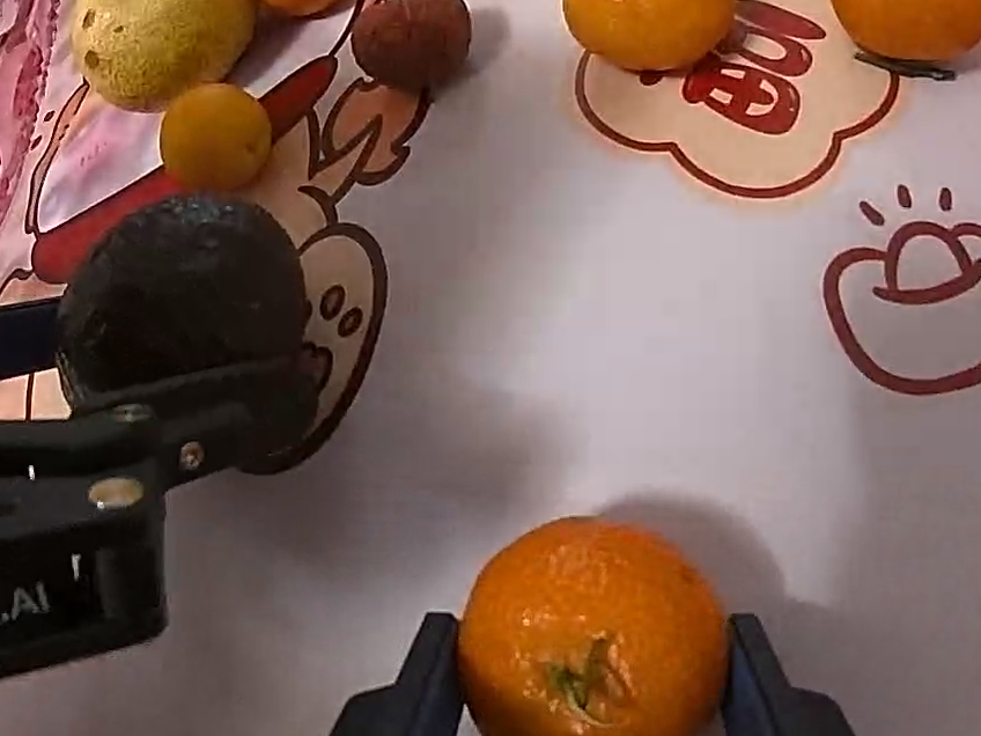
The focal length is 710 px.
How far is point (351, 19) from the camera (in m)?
0.189
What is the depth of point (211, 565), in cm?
15.7
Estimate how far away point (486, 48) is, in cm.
17.2
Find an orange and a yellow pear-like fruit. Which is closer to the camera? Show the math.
Orange: pixel (590, 630), depth ≈ 9.4 cm
Yellow pear-like fruit: pixel (167, 2), depth ≈ 15.0 cm
Compare the depths: 9.4 < 15.0
Closer to the camera: orange
